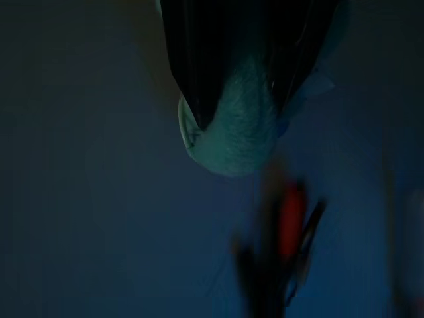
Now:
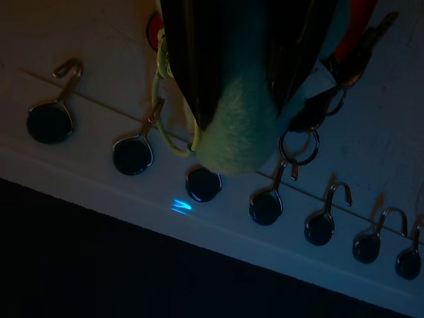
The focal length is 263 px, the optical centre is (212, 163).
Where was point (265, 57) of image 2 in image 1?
on the gripper
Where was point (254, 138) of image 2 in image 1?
on the gripper
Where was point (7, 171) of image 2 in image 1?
out of view
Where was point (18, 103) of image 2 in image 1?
out of view
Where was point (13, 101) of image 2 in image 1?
out of view
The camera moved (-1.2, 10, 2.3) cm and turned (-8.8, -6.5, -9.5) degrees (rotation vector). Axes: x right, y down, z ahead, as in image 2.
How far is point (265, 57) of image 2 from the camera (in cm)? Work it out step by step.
Match in image 1: it moves with the camera, so can't triangulate
Depth by eye ~ 7.4 cm
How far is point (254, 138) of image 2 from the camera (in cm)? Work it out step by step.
Match in image 1: it moves with the camera, so can't triangulate
Depth by eye ~ 8.5 cm
